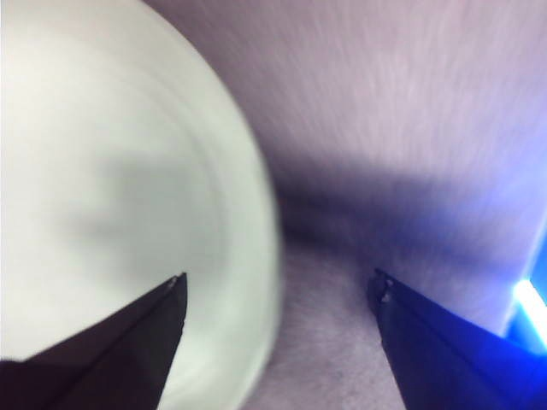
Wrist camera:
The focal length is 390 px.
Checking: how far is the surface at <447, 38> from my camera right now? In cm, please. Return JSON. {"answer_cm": 12.8}
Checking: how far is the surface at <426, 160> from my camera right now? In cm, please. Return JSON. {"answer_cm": 13.6}
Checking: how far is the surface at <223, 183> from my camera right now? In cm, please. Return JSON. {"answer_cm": 15.4}
